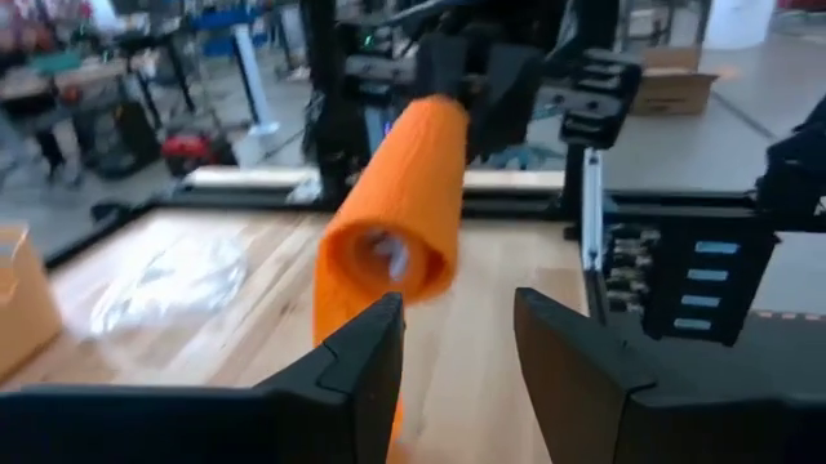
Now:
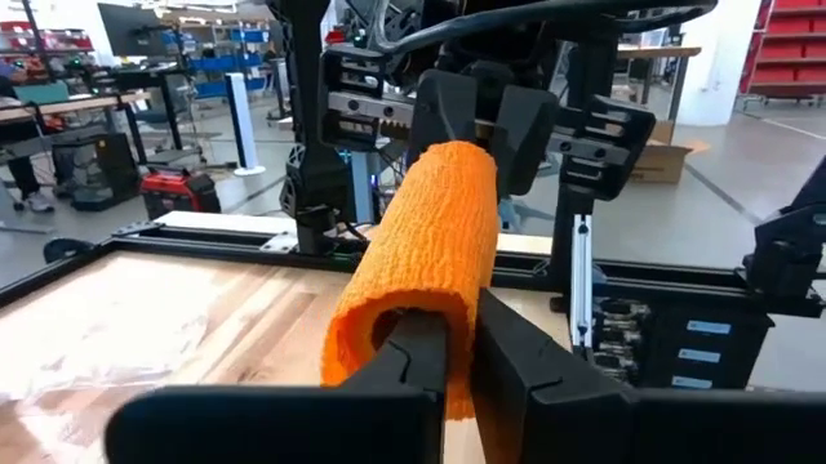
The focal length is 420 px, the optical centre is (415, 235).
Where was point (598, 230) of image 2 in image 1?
[618, 167]
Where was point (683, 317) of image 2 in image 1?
[692, 240]
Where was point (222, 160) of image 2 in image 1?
[236, 119]
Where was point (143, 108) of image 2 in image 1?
[153, 72]
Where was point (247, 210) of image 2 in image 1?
[268, 166]
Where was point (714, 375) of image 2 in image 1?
[721, 293]
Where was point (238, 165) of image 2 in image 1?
[252, 125]
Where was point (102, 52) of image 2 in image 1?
[105, 15]
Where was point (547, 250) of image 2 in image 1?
[560, 184]
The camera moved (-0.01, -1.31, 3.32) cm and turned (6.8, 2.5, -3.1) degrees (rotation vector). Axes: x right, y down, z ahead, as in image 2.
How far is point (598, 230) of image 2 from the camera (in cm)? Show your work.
In image 1: (618, 167)
Lens distortion: small
With the camera's turn undone = (618, 167) rotated by (-6.8, -2.5, 3.1) degrees = (596, 228)
Shift in x = 596 - 598 = -2 px, too small to triangulate
Estimated depth ≈ 273.1 cm
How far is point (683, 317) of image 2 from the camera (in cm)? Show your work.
In image 1: (692, 240)
Lens distortion: small
With the camera's turn undone = (692, 240) rotated by (-6.8, -2.5, 3.1) degrees = (667, 304)
Shift in x = 667 - 683 = -16 px
Pixels from centre = 667 - 415 = 252 px
Depth = (focal length · move right - pixels from centre · move ahead) / shift = (420 · (-0.01) - 252 · 3.32) / (-16) = (-4.2 - 836.64) / (-16) = -840.84 / (-16) = 52.6 cm
